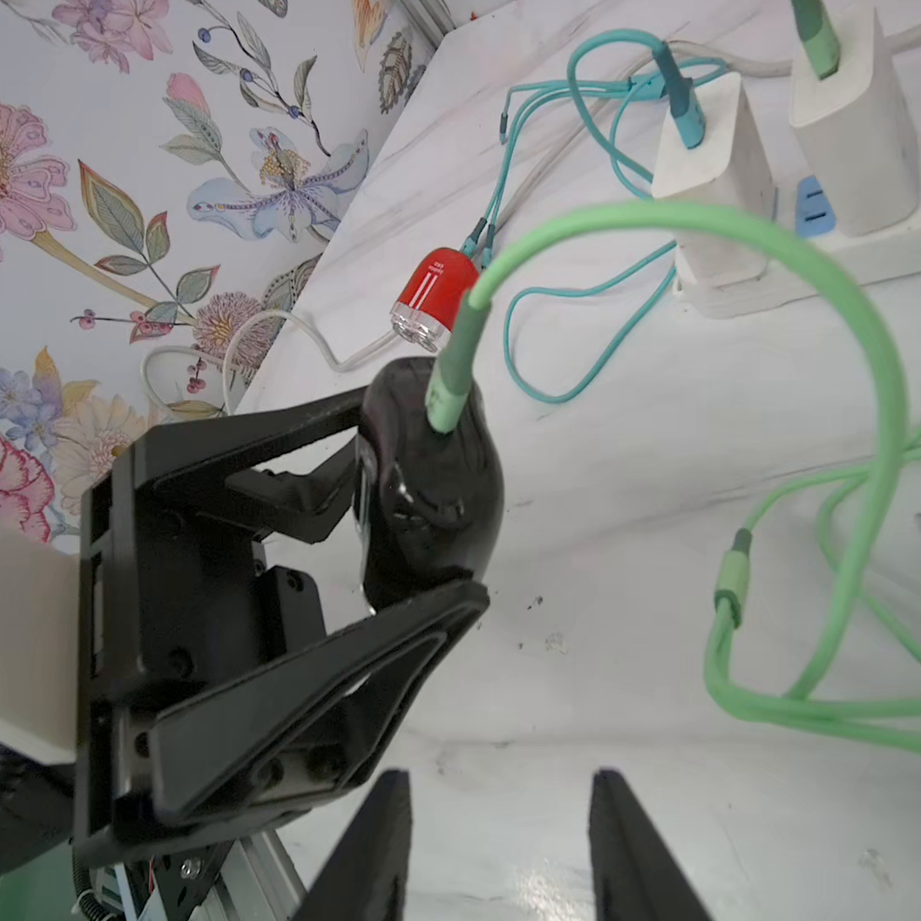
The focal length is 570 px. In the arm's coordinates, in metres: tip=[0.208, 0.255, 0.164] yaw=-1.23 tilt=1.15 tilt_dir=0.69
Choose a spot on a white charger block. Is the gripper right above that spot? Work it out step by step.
White charger block: at (723, 171)
Spot straight below the gripper: (765, 850)
Error right in the picture ≈ 0.058 m (as if seen from straight overhead; perspective puts the point's pixel left of the landing spot)
Error up in the picture ≈ 0.200 m
Picture right, in the arm's axes = (cos(yaw), sin(yaw)) = (cos(-1.23), sin(-1.23)) = (0.334, -0.942)
Picture up, in the arm's axes = (-sin(yaw), cos(yaw)) = (0.942, 0.334)
Move = error right × picture right + error up × picture up = 0.058 × (0.334, -0.942) + 0.200 × (0.942, 0.334) = (0.208, 0.012) m
Goal = tip + move = (0.208, 0.255) + (0.208, 0.012) = (0.416, 0.267) m
Length of the move = √(0.208² + 0.012²) = 0.208 m
Lined up (within 0.02 m)? 0.208 ≥ 0.02, so no
